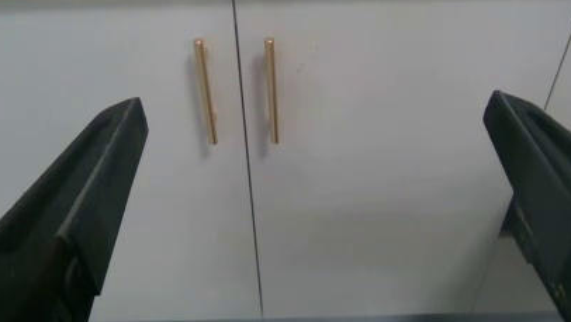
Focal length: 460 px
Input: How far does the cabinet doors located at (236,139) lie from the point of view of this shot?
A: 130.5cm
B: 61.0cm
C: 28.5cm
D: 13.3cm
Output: B
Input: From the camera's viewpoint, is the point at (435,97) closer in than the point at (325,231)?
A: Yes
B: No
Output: A
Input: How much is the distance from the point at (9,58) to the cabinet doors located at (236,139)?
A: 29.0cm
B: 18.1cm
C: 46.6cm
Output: A
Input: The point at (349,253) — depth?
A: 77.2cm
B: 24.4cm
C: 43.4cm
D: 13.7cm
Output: A
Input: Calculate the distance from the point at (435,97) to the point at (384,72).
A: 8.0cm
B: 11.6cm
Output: A
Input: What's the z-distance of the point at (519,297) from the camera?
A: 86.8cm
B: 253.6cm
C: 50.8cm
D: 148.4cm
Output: A
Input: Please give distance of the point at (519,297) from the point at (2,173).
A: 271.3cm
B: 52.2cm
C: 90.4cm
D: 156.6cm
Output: C
